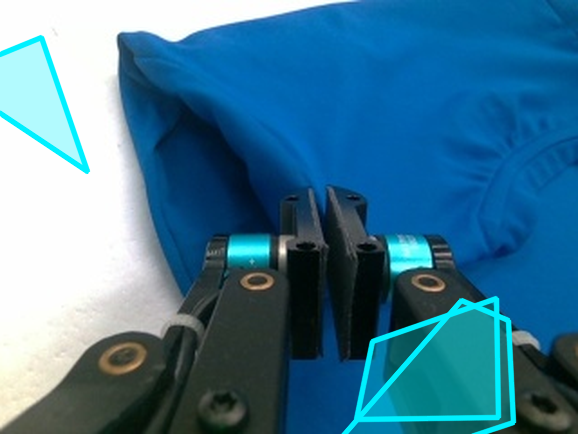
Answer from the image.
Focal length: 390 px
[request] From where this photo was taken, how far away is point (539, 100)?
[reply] 24 cm
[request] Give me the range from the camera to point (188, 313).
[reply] 7 cm
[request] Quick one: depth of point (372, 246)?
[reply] 8 cm
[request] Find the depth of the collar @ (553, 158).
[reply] 22 cm
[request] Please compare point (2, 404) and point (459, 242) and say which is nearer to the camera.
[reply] point (2, 404)
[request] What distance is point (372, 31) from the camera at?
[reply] 22 cm
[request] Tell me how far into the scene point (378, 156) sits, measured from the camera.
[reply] 17 cm
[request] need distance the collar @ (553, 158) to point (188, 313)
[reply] 22 cm
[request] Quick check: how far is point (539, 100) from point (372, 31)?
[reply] 11 cm
